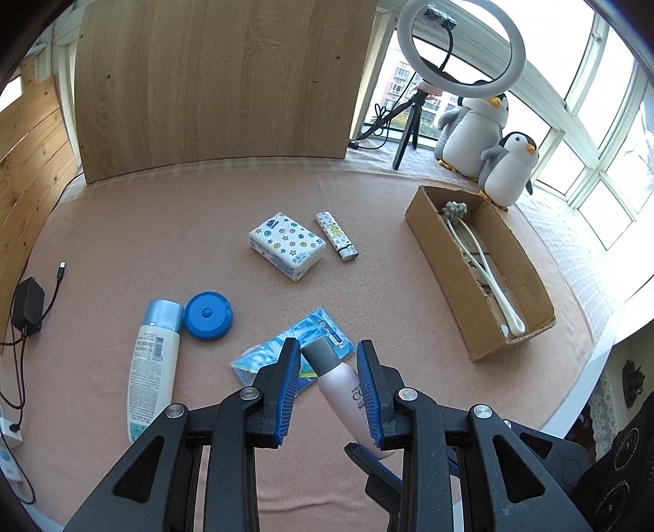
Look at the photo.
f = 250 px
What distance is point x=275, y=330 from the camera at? 9.6 inches
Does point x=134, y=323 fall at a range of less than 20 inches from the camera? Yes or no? yes
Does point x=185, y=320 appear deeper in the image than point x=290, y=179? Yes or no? no
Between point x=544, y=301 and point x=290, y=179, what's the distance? 18.1 inches
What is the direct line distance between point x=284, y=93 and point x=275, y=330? 15.1 inches
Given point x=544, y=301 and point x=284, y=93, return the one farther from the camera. point x=284, y=93
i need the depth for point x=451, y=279 11.6 inches
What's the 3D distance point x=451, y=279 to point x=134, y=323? 14.9 inches
